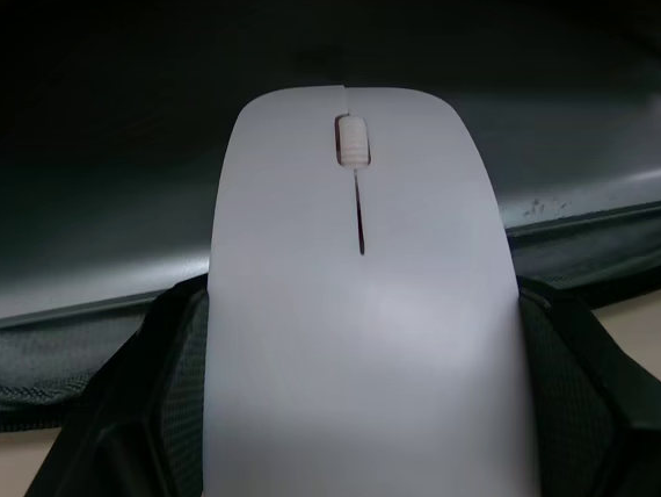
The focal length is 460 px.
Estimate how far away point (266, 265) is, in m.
0.082
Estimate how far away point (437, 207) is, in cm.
8.8
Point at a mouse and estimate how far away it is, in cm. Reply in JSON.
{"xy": [367, 391], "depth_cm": 7.3}
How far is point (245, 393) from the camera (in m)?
0.074
